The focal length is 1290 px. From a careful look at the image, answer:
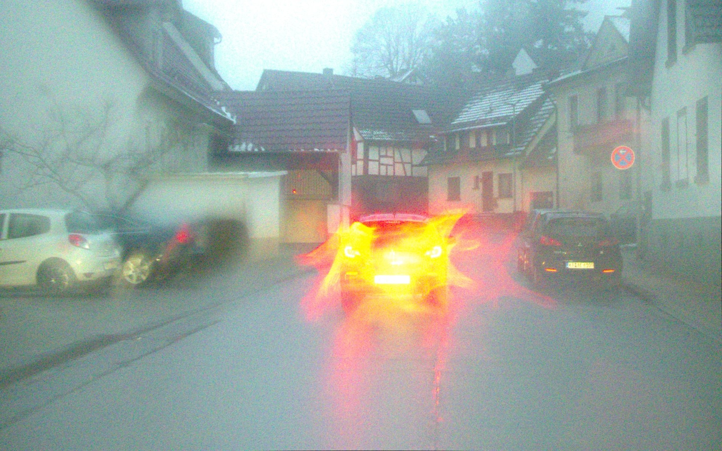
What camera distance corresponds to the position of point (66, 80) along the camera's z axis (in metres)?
34.0

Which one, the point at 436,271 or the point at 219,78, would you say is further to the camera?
the point at 219,78

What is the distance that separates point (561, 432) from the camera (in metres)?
8.91

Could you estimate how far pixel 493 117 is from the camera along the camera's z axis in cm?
7381

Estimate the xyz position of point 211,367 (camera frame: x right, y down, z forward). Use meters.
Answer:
(-1.39, 1.37, 12.12)

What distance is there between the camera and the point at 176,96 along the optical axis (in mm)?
37907

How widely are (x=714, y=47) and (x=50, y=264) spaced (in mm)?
13393

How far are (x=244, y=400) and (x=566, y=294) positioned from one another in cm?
1506

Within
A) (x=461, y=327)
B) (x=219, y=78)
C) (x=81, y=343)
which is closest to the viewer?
(x=81, y=343)

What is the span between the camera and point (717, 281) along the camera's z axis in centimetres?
2396

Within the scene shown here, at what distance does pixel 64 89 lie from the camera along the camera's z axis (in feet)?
111

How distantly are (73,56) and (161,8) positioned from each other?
3081 millimetres

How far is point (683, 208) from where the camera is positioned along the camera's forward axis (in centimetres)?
2941

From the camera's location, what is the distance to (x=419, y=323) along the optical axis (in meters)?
18.6

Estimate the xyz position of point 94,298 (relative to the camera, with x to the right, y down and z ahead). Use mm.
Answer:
(-4281, 1247, 20854)

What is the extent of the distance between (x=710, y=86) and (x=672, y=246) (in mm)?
5815

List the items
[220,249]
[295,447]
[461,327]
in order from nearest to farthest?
[295,447] → [461,327] → [220,249]

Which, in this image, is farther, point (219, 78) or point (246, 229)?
point (219, 78)

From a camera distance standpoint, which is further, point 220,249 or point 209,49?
point 209,49

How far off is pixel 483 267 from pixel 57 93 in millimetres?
18606

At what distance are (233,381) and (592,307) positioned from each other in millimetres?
14336

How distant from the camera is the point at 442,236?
738 inches

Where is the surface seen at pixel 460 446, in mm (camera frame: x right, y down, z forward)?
(668, 1476, 8493)
